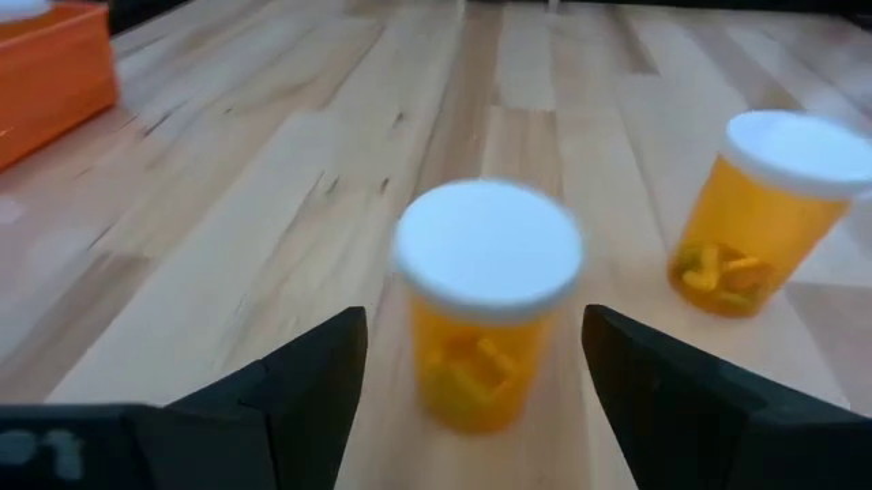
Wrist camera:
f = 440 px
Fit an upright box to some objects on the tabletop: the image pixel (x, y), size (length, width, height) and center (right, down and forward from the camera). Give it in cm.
1. orange pill bottle: [487, 267]; [4.2, 3.9, 6.7]; [1.2, 2.1, 12.6] cm

